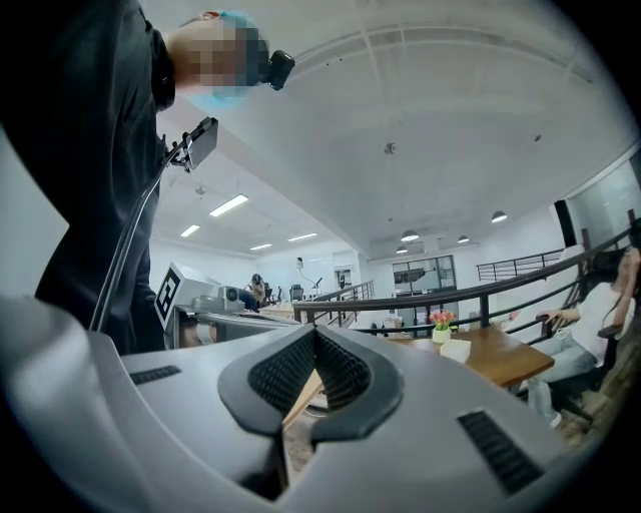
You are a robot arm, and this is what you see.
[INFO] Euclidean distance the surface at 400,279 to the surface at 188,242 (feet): 35.3
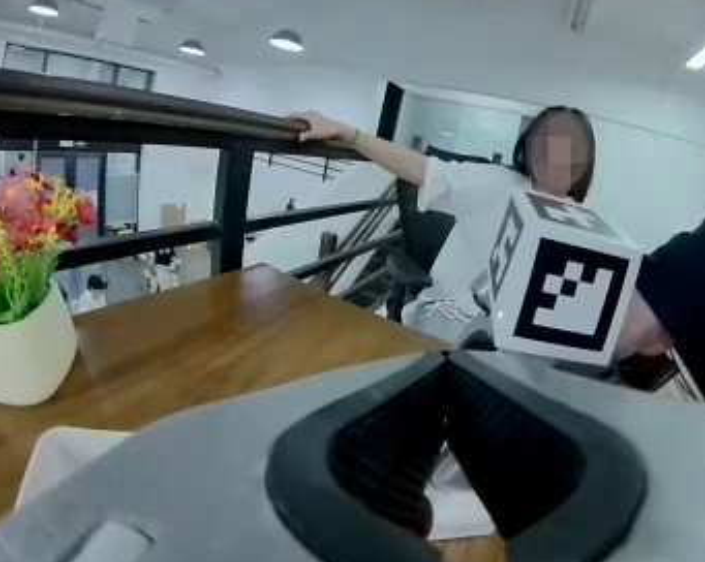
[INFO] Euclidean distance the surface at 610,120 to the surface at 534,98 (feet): 4.1
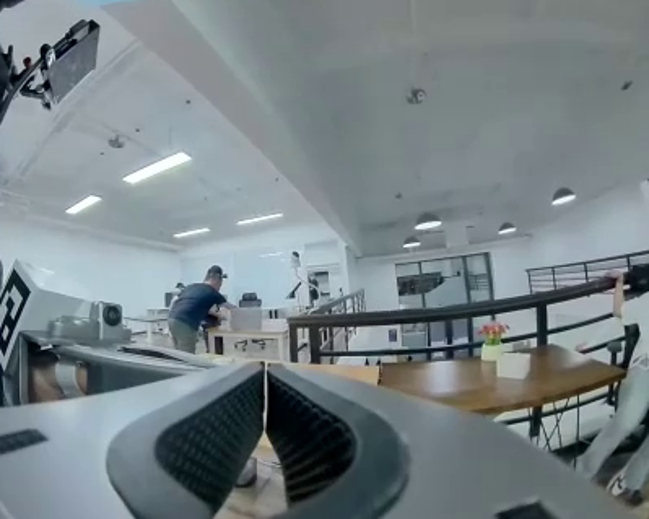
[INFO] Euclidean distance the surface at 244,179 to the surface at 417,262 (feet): 22.2
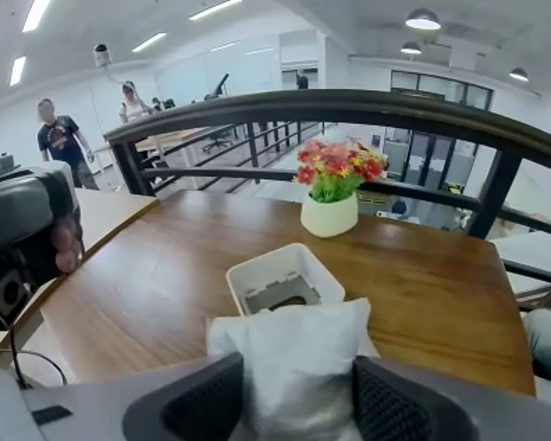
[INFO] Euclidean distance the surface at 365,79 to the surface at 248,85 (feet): 13.1
